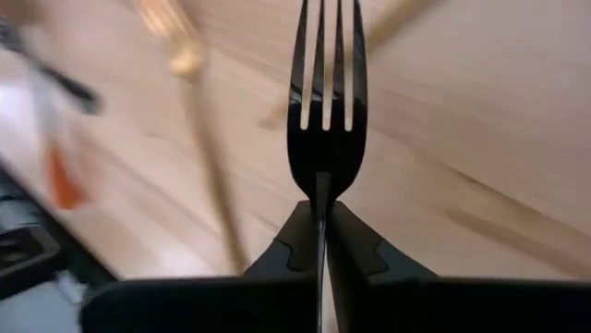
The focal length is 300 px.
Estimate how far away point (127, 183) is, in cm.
21.1
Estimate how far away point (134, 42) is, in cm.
18.7
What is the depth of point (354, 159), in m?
0.098
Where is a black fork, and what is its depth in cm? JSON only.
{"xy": [325, 151], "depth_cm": 9.7}
